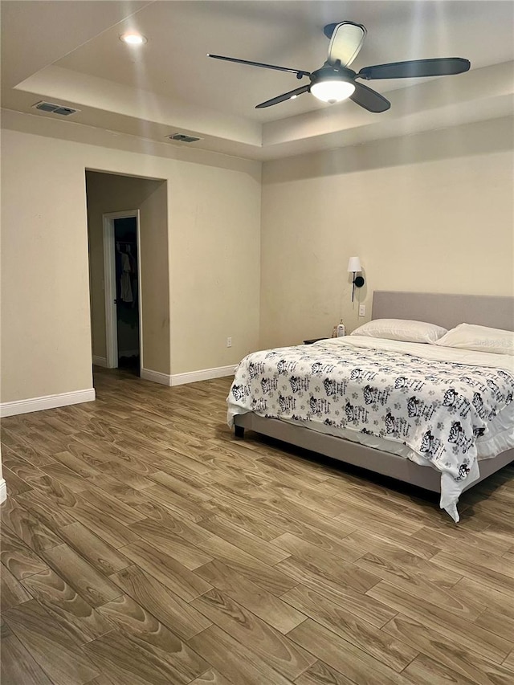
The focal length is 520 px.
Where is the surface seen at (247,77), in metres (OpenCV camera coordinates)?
(-0.07, -2.12, 4.19)

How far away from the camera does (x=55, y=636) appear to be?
197cm

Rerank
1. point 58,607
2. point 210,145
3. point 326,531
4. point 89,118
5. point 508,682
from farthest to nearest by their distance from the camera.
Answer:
point 210,145, point 89,118, point 326,531, point 58,607, point 508,682

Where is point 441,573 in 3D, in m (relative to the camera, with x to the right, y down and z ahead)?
(0.85, 1.06, 2.41)

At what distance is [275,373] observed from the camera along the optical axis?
3891 millimetres

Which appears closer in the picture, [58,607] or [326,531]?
[58,607]

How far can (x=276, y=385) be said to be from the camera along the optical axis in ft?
12.7

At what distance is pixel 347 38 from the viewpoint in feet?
9.82

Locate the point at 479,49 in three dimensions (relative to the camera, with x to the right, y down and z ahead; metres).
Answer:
(1.55, -2.04, 3.63)

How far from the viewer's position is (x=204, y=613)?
2.11 meters

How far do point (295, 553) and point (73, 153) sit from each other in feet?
13.3

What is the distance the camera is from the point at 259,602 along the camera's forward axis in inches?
86.0

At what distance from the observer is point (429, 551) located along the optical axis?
2592 mm

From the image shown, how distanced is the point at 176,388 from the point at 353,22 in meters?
3.89

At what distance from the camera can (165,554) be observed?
8.30ft

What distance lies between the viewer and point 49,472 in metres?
3.48

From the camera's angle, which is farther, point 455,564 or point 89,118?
point 89,118

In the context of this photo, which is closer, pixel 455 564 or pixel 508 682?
pixel 508 682

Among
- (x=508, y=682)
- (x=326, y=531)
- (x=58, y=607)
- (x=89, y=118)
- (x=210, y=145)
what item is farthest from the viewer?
(x=210, y=145)

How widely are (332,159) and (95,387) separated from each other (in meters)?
3.60

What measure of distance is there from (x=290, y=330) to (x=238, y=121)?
242 cm

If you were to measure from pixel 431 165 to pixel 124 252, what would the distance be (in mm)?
4099

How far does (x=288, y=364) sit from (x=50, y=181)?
279cm
